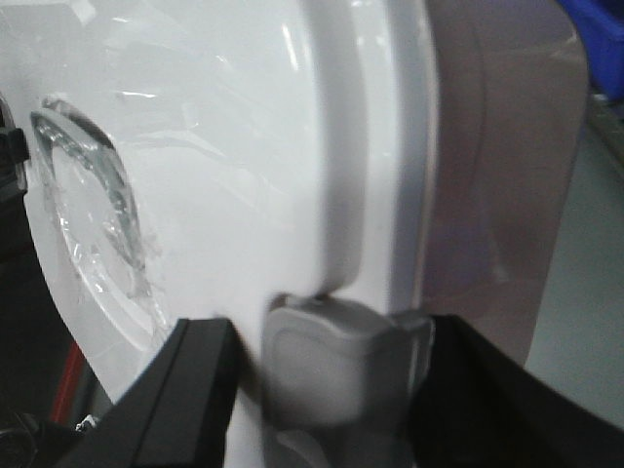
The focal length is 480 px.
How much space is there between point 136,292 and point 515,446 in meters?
0.157

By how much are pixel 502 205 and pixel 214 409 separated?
0.069 metres

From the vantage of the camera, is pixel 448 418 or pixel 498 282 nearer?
pixel 448 418

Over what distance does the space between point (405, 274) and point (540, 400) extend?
0.029 meters

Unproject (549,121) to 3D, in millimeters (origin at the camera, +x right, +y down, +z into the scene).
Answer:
(49, -20, 100)

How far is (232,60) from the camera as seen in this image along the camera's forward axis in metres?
0.094

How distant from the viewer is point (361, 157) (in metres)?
0.082

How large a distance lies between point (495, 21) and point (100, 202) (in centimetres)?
15.8

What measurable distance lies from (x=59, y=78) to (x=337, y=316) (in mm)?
156

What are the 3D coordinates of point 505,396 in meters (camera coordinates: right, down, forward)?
(0.031, 0.029, 0.079)

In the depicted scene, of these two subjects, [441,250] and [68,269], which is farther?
[68,269]

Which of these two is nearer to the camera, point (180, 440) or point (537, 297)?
point (180, 440)

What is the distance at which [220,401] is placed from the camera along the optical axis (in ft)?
0.288

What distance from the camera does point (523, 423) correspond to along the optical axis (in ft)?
0.235

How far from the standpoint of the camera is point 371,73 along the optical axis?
78 mm

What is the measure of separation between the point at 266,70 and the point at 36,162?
0.228 meters

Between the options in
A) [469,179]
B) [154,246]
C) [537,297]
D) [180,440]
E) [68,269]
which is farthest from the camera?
[68,269]

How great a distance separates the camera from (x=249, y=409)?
0.112m

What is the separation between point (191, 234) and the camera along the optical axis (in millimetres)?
131

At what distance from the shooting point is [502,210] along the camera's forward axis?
0.103 metres

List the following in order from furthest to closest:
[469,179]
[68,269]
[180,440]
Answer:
[68,269]
[469,179]
[180,440]

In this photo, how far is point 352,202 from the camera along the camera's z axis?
0.084m

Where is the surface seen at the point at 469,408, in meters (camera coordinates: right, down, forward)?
(0.027, 0.032, 0.083)
